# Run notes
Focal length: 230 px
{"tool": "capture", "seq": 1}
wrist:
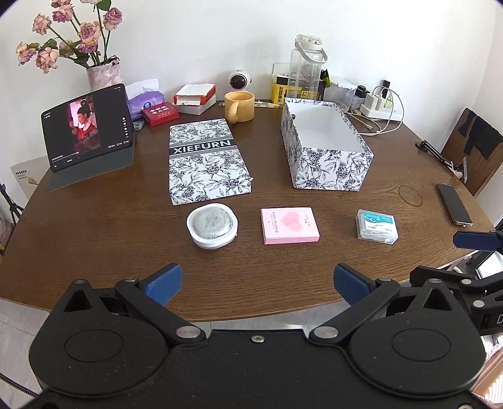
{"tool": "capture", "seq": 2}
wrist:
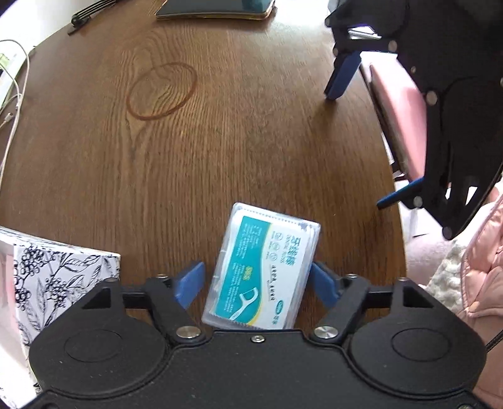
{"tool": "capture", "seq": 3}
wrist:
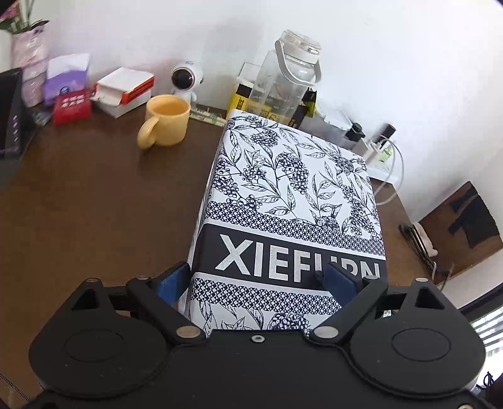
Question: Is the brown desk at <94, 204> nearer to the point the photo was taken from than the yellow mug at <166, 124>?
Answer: Yes.

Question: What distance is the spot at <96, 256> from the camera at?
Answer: It's 26.9 cm away.

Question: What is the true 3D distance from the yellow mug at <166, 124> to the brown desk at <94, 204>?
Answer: Best guess: 19.7 cm.

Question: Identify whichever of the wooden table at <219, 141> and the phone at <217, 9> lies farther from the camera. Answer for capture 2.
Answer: The phone, by depth.

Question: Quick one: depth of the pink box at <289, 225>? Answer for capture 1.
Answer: I'd estimate 39.0 cm.

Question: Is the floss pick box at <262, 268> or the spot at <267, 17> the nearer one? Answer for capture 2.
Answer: Looks like the floss pick box at <262, 268>.

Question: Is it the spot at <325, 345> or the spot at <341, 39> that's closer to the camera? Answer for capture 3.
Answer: That would be the spot at <325, 345>.

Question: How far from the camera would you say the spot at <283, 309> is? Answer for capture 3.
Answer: I'd estimate 12.9 cm.

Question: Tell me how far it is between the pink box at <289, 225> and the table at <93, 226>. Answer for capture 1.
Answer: Best guess: 37.9 cm.

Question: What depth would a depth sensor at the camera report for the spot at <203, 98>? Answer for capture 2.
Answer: Around 17.5 cm.

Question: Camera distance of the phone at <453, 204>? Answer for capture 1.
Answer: 46.8 cm or so.

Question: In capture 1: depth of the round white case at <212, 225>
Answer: About 36.2 cm.

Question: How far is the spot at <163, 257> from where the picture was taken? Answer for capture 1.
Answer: Maybe 35.5 cm.

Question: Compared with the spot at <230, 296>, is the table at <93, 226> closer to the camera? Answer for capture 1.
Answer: No.

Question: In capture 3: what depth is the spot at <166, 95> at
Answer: I'd estimate 42.3 cm.

